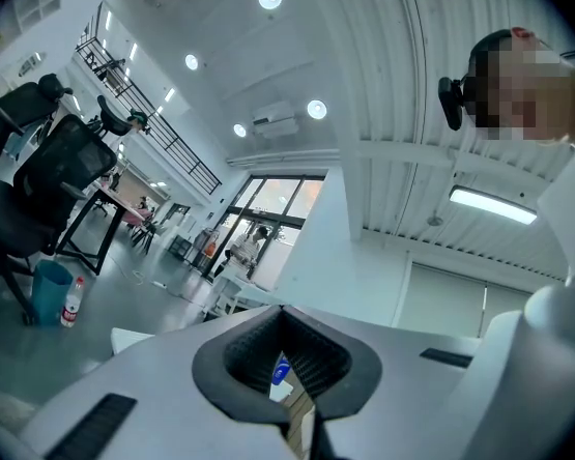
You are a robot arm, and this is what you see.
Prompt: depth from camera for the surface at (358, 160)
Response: Depth: 1984 mm.

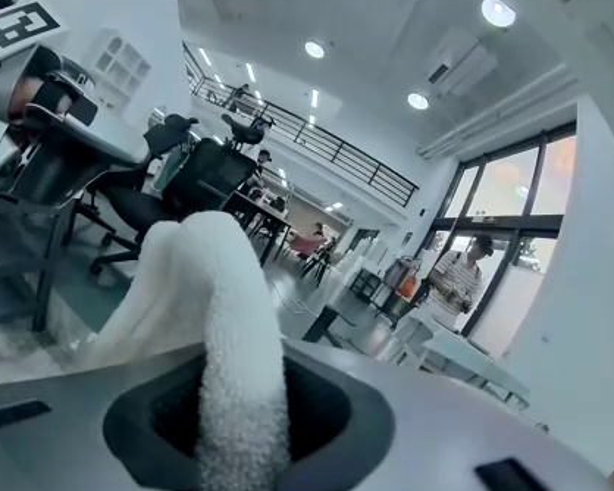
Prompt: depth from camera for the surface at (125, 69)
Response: Depth: 2192 mm.

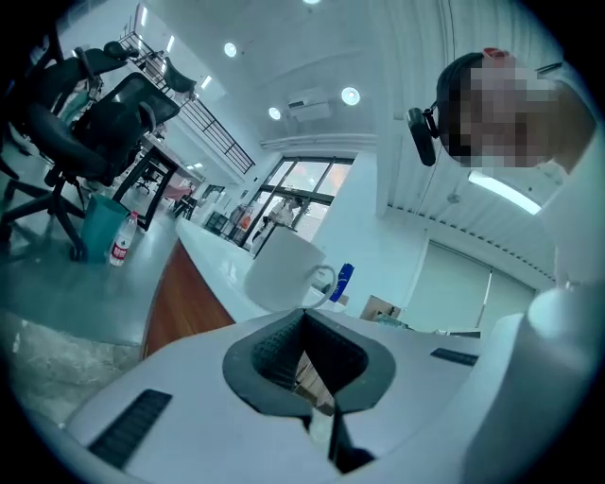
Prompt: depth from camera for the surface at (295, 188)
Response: Depth: 5470 mm.

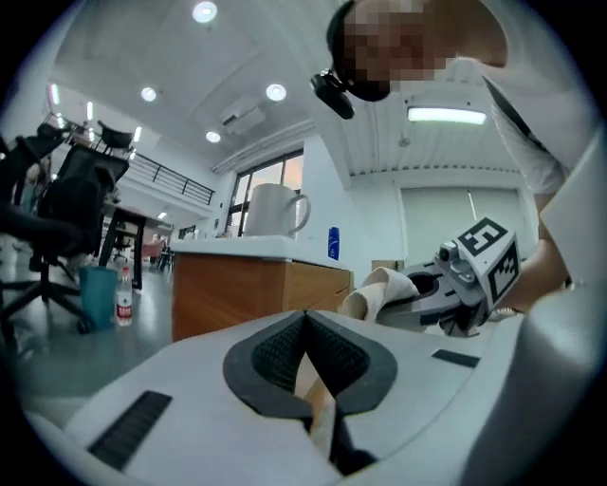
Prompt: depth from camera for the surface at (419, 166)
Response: Depth: 2759 mm.

